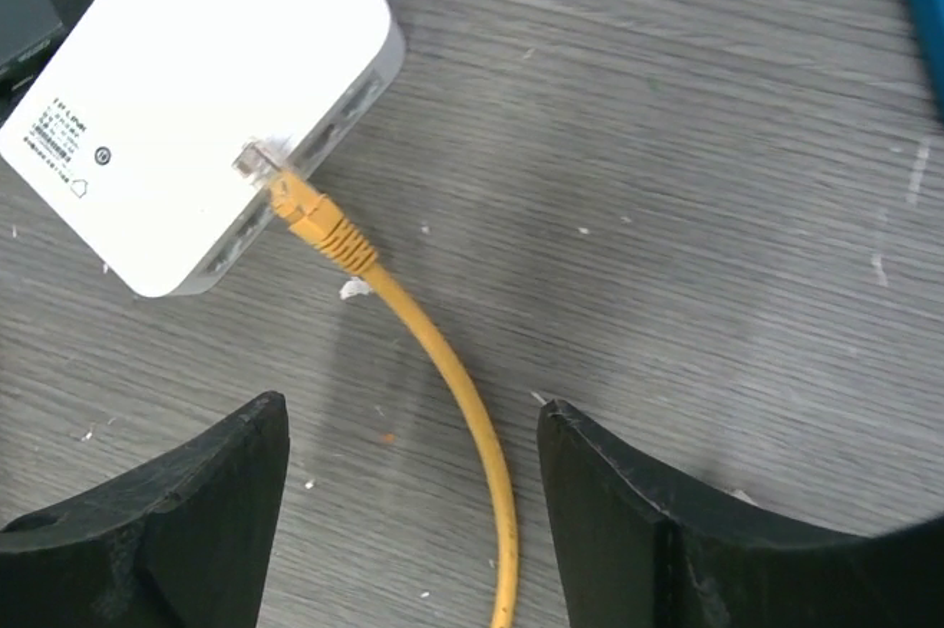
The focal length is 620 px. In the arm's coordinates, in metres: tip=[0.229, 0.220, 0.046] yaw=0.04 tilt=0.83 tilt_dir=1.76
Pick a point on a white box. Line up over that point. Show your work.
White box: pixel (197, 69)
Going straight down, the gripper lands at: (433, 390)
Error right in the image ≈ -0.058 m
Error up in the image ≈ 0.088 m
Image right, in the arm's axes = (cos(yaw), sin(yaw)) = (cos(0.04), sin(0.04)) = (0.999, 0.040)
Image up, in the arm's axes = (-sin(yaw), cos(yaw)) = (-0.040, 0.999)
Move = error right · image right + error up · image up = -0.058 · (0.999, 0.040) + 0.088 · (-0.040, 0.999) = (-0.061, 0.086) m
Goal = tip + move = (0.229, 0.220) + (-0.061, 0.086) = (0.168, 0.306) m
Distance to move = √((-0.061)² + 0.086²) = 0.105 m
Lined up before the move (within 0.02 m)? 0.105 ≥ 0.02, so no
